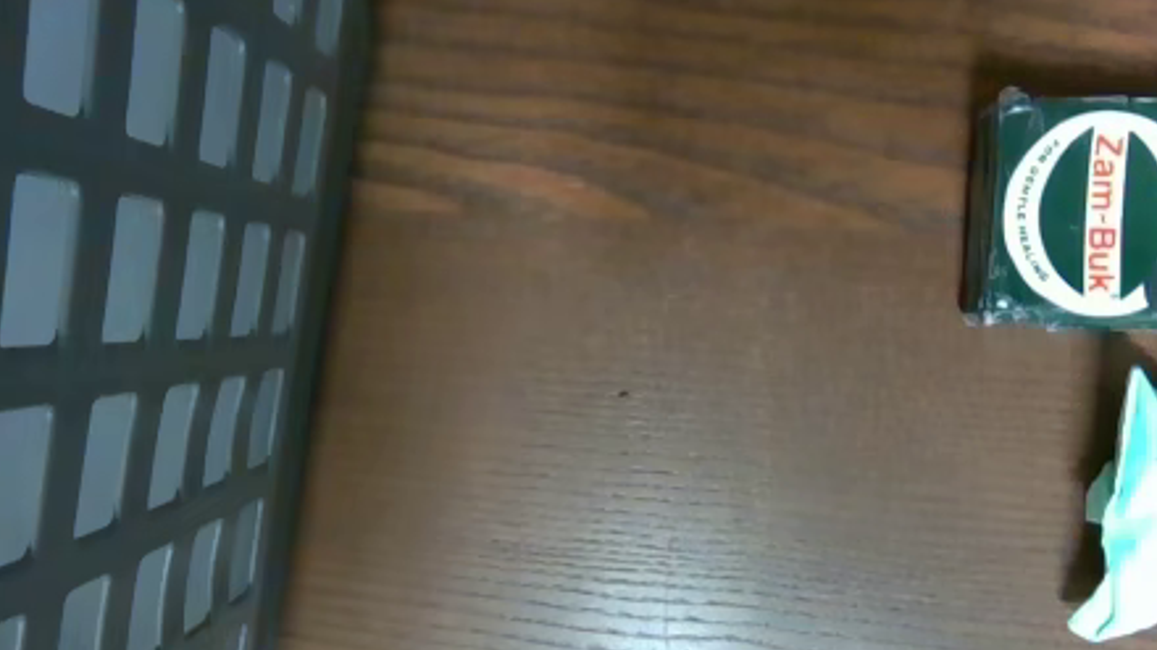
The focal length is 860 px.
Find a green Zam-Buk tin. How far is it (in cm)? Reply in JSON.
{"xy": [1095, 185], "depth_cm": 23.3}
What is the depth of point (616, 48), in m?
0.260
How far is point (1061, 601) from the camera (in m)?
0.268
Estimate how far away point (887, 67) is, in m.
0.256
